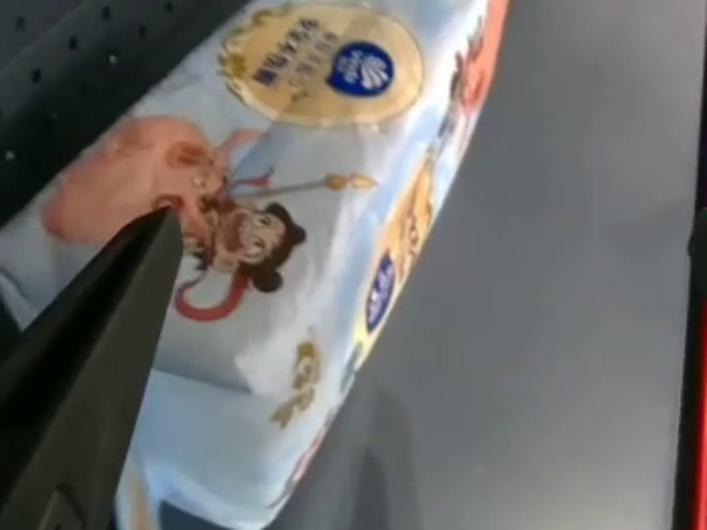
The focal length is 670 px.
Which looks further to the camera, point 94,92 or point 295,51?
point 94,92

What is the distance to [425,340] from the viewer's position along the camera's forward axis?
26.6 cm

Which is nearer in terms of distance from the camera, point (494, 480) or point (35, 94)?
point (494, 480)

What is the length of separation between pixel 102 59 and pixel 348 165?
197 millimetres

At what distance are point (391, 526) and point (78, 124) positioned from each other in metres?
0.228

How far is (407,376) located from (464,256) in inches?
2.59

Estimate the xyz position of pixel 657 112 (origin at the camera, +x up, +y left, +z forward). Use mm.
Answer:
(86, -172, 361)

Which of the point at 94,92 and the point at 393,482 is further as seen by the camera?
the point at 94,92

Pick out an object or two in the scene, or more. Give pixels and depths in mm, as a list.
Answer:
- cartoon-printed tissue pack (324,187): 168 mm

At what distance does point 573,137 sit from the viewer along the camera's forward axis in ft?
1.131

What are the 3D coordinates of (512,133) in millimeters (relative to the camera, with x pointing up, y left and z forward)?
(70, -85, 345)

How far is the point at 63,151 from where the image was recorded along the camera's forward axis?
1.016ft

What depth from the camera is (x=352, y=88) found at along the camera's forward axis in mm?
191

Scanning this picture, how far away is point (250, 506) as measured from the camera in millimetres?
199

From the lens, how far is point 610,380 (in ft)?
0.844

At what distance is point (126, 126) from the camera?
180mm

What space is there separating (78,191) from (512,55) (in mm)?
295

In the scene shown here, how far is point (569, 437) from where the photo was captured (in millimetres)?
242
